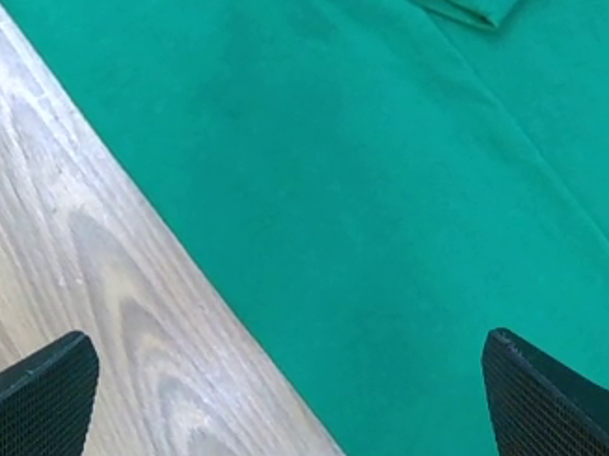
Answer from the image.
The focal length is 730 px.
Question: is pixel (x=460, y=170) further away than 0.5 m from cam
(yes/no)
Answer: No

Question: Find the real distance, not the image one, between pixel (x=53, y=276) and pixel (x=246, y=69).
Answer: About 0.099 m

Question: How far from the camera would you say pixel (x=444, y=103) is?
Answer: About 0.240 m

